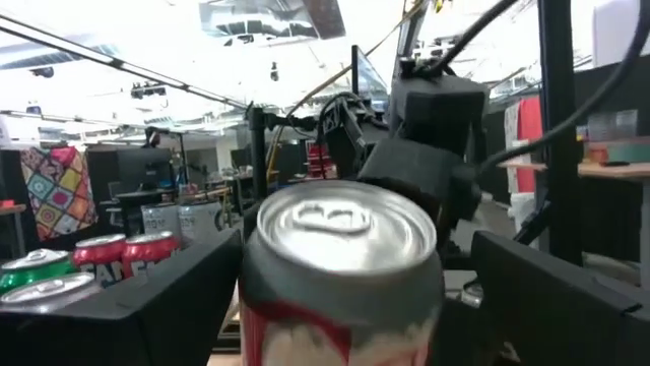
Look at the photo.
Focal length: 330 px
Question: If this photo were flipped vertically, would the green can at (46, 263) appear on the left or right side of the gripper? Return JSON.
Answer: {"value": "left"}

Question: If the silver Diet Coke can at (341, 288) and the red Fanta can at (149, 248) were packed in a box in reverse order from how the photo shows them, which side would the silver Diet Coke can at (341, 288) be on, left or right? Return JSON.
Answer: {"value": "left"}

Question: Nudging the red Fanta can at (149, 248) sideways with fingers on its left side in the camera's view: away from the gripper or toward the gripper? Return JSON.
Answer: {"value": "toward the gripper"}

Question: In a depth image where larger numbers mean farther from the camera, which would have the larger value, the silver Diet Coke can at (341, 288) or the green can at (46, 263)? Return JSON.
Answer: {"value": "the green can"}

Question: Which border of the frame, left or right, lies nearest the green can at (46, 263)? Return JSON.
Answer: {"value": "left"}

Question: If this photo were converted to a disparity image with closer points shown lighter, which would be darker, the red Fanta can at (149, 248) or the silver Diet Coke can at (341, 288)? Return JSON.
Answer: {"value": "the red Fanta can"}

